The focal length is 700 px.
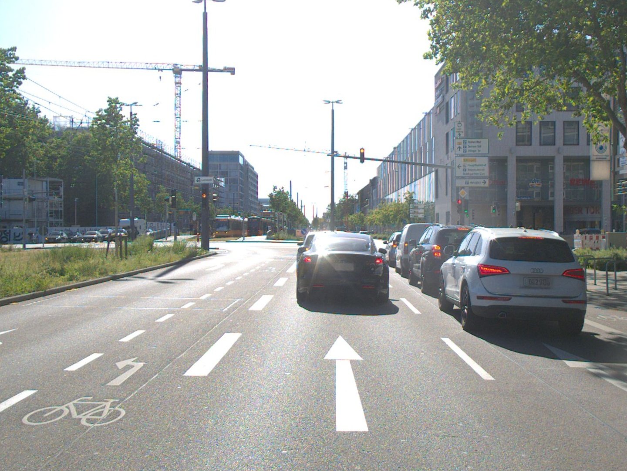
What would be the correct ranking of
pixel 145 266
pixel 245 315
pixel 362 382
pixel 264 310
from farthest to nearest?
1. pixel 145 266
2. pixel 264 310
3. pixel 245 315
4. pixel 362 382

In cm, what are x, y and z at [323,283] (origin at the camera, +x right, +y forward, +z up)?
(21, 1438, -94)

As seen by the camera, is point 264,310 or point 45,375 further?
point 264,310

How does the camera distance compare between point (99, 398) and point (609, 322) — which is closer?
point (99, 398)

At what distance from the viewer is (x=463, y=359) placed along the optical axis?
837cm

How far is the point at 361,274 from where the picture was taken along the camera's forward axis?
567 inches

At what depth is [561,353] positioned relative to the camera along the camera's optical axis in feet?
29.4

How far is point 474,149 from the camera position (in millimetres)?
41743

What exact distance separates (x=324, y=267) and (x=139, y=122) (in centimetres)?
1507

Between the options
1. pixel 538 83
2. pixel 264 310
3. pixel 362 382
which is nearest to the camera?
pixel 362 382

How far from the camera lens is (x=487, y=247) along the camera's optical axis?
1094 centimetres

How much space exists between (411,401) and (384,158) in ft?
120

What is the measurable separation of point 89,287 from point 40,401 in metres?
11.4

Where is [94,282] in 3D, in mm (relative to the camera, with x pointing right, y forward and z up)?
(-5519, 18035, -1123)

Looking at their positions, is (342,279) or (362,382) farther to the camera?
(342,279)

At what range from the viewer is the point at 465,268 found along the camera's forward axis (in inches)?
458

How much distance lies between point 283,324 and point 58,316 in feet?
12.1

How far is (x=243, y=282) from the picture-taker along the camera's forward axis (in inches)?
777

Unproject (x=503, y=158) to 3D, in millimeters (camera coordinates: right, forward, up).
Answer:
(21539, 78892, 8280)

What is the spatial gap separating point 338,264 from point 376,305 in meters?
1.13

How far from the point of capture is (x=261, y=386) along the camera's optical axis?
6896mm

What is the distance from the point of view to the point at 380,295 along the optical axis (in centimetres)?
1500

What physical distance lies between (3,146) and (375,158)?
27.5m
